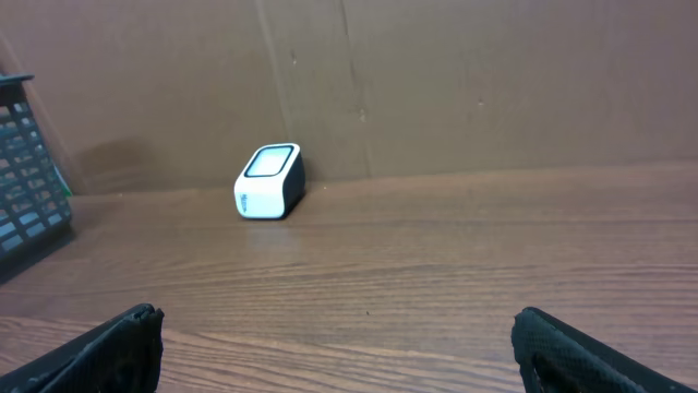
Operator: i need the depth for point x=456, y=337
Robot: 30.4 centimetres
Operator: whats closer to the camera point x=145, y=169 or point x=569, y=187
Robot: Point x=569, y=187
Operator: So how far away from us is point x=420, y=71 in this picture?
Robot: 55.0 centimetres
